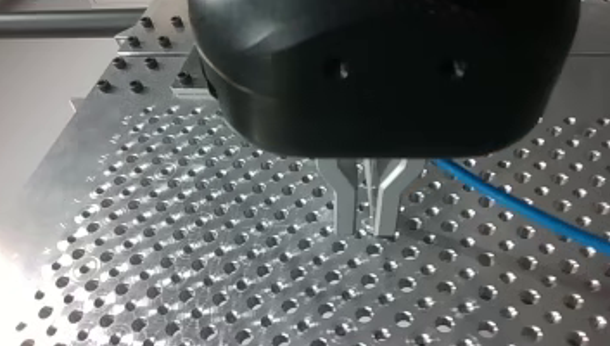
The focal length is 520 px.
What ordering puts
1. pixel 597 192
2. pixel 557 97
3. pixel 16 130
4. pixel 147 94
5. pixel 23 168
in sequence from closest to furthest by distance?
pixel 597 192
pixel 557 97
pixel 147 94
pixel 23 168
pixel 16 130

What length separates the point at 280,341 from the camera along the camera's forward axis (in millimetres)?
265

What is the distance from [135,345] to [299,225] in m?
0.110

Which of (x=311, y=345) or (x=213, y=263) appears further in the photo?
(x=213, y=263)

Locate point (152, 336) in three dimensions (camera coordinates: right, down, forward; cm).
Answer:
(-8.1, 8.7, 28.0)

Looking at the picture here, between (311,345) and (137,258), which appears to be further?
(137,258)

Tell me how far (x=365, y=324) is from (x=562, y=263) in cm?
10.8

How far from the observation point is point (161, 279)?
11.97 inches

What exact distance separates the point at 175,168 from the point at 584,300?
26.1cm

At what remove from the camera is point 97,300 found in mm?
302

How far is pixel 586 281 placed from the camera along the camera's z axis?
0.843 feet

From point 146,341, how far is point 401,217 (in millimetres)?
156

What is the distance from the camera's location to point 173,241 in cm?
32.1

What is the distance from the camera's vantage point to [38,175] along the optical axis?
38.4 cm

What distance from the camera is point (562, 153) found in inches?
12.39

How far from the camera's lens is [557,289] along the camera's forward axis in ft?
0.841

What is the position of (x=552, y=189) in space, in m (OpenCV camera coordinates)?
(0.142, 0.009, 0.297)

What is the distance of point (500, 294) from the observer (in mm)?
260

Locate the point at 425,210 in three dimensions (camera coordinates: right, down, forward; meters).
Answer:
(0.071, 0.022, 0.304)

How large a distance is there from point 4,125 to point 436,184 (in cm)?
171.8

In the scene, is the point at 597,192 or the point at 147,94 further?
the point at 147,94

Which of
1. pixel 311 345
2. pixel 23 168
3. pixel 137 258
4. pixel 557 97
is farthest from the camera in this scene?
pixel 23 168

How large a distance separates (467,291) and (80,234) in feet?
0.783
